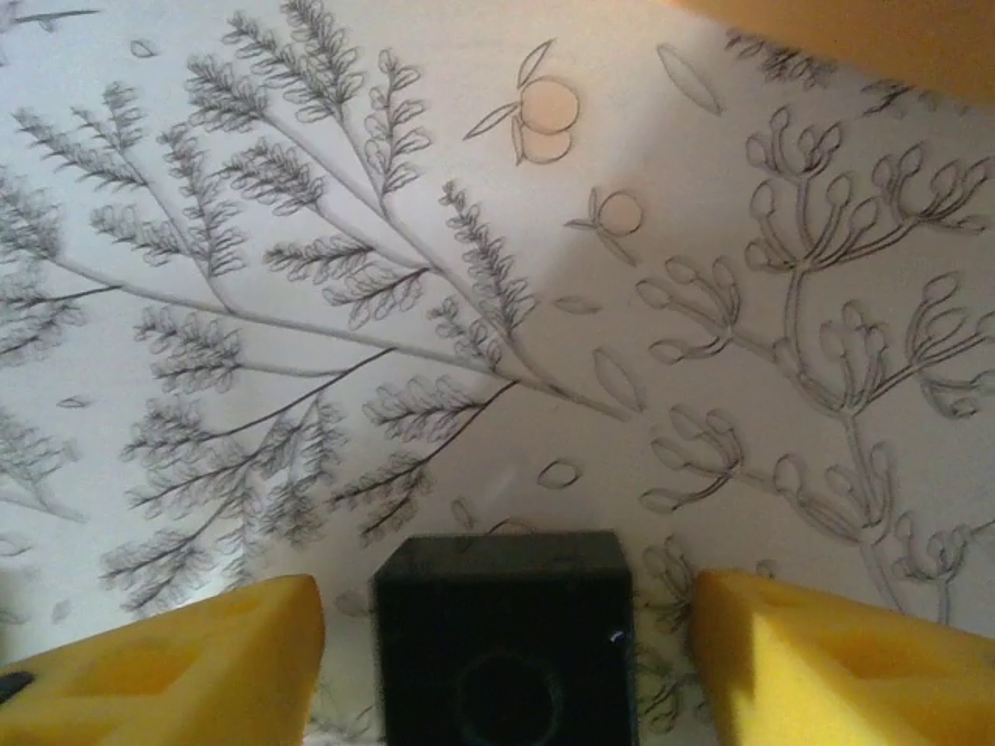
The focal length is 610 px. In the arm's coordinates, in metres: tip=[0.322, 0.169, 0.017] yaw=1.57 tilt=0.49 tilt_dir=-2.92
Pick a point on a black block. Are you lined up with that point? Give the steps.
Black block: pixel (506, 633)
Going straight down, the gripper lands at: (509, 603)
Offset right in the picture: about 0.002 m
Offset up in the picture: about 0.003 m
Picture right, in the arm's axes = (cos(yaw), sin(yaw)) = (cos(1.57), sin(1.57)) = (0.001, 1.000)
Picture up, in the arm's axes = (-sin(yaw), cos(yaw)) = (-1.000, 0.001)
Move = offset right * picture right + offset up * picture up = 0.002 * (0.001, 1.000) + 0.003 * (-1.000, 0.001) = (-0.003, 0.002) m
Target = tip + move = (0.322, 0.169) + (-0.003, 0.002) = (0.319, 0.171) m
Length of the move = sqrt((-0.003)^2 + 0.002^2) = 0.004 m
Lined up (within 0.02 m)? 0.004 < 0.02, so yes
